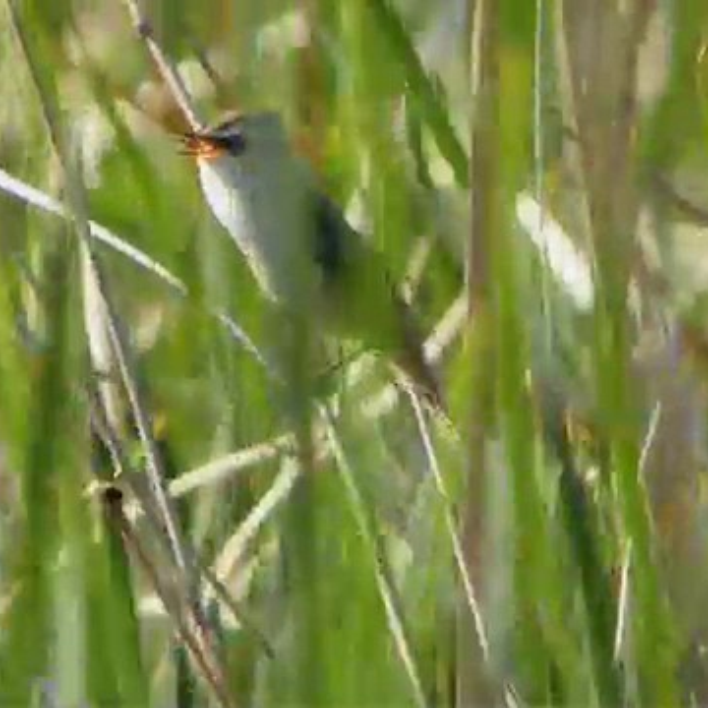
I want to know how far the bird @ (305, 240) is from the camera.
74.6 cm
